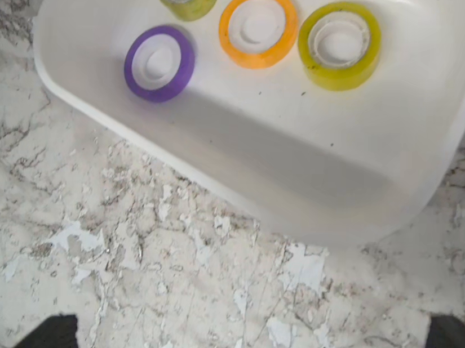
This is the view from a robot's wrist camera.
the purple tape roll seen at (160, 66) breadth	0.05 metres.
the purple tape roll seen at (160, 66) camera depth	0.28 metres.
